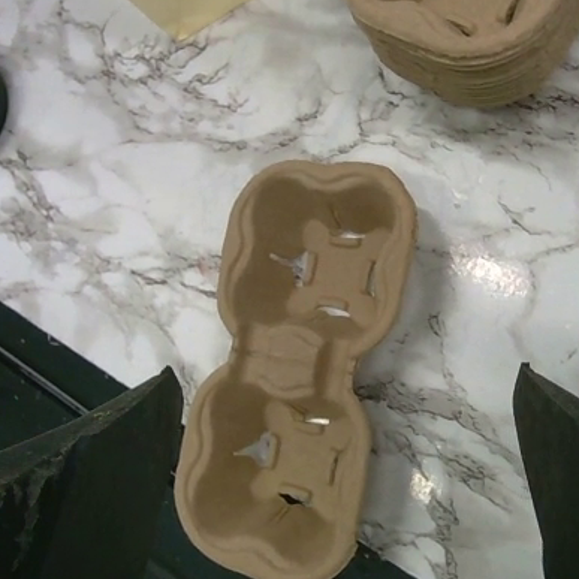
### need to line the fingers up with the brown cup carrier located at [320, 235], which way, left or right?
left

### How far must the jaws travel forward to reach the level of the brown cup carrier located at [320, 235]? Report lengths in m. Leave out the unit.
0.176

